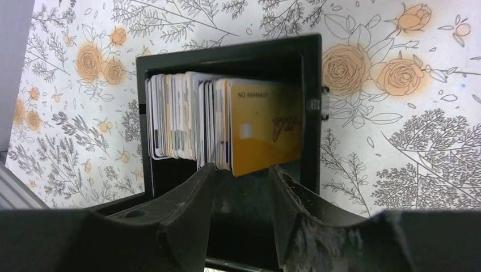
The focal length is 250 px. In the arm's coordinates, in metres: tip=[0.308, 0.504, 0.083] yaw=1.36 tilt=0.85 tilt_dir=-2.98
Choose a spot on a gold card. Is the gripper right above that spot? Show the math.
Gold card: pixel (266, 102)
Where the gripper would land: (241, 168)
Error right in the image: about 0.012 m
Error up in the image: about 0.040 m
Image right, in the arm's axes = (cos(yaw), sin(yaw)) = (cos(1.36), sin(1.36)) = (0.209, 0.978)
Image up, in the arm's axes = (-sin(yaw), cos(yaw)) = (-0.978, 0.209)
Move = error right * image right + error up * image up = 0.012 * (0.209, 0.978) + 0.040 * (-0.978, 0.209) = (-0.037, 0.020) m
Goal = tip + move = (0.308, 0.504) + (-0.037, 0.020) = (0.271, 0.524) m
Length of the move = sqrt((-0.037)^2 + 0.020^2) = 0.042 m
Lined up (within 0.02 m)? 0.042 >= 0.02, so no
